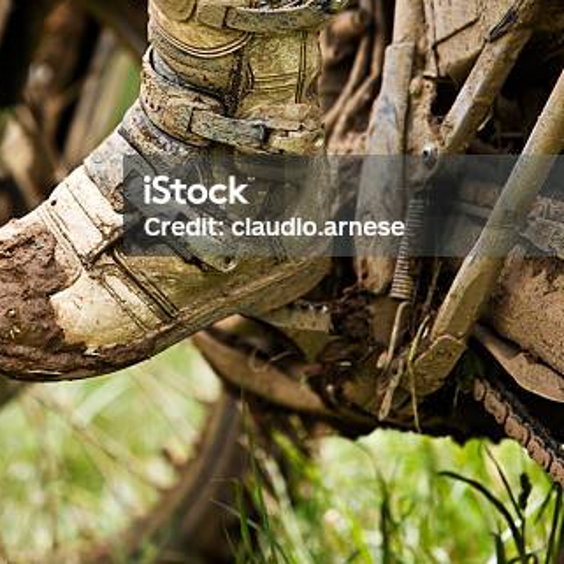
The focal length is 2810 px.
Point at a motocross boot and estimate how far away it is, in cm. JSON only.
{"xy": [202, 67], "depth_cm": 152.0}
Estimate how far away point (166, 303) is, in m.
1.552
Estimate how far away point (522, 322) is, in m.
1.546
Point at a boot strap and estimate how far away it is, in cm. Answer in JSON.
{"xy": [215, 122], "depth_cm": 151.8}
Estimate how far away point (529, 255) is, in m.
1.543
